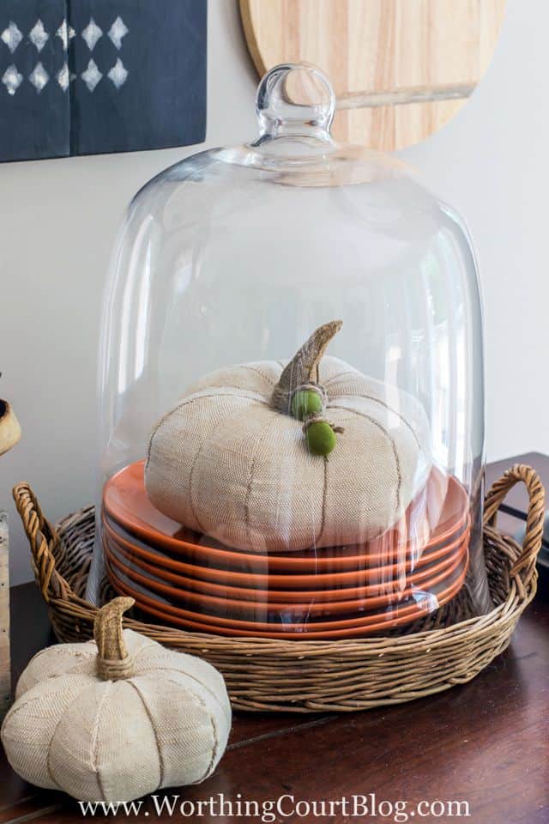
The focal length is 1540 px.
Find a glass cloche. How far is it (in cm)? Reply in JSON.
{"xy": [293, 390], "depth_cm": 94.2}
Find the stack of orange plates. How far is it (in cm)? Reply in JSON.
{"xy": [287, 577], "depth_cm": 92.4}
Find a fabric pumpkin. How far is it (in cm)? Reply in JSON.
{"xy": [274, 463], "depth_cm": 91.6}
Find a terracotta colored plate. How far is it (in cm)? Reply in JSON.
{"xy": [292, 594], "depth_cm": 92.7}
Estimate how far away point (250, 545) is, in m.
0.928
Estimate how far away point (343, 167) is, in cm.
101.6
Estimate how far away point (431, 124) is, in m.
1.308
